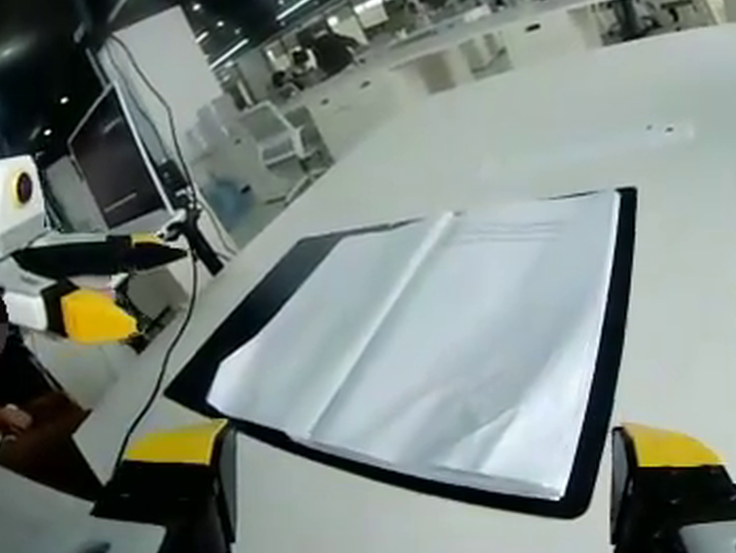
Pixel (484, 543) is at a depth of 7.7 in.
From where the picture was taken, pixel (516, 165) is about 21.3 in away.
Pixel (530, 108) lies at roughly 27.7 in from the camera.
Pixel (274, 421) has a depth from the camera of 13.7 in.
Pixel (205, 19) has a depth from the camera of 168.8 in.
